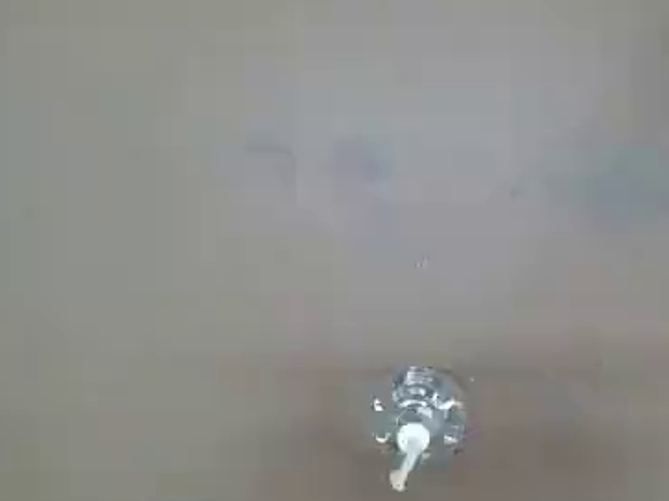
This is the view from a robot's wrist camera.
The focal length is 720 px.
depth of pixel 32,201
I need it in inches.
24.7 in
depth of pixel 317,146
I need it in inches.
23.4 in
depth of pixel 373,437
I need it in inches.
23.4 in
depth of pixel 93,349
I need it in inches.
24.6 in
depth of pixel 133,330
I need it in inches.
24.4 in
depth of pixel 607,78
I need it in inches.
22.1 in
